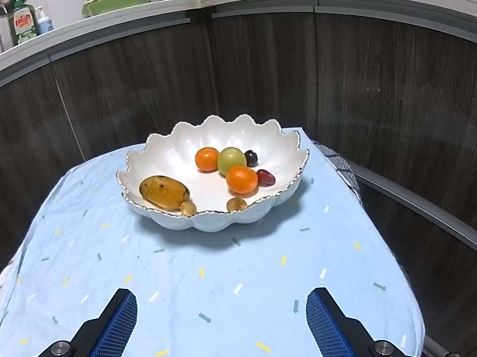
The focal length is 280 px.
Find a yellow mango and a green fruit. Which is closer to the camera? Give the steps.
Yellow mango: at (164, 190), depth ≈ 37.8 cm
Green fruit: at (231, 160), depth ≈ 42.8 cm
Depths: 37.8 < 42.8
Closer to the camera: yellow mango
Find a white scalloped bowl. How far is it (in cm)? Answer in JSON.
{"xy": [171, 159], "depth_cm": 49.1}
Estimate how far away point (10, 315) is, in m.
0.287
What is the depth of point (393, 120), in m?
0.402
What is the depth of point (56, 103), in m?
0.546
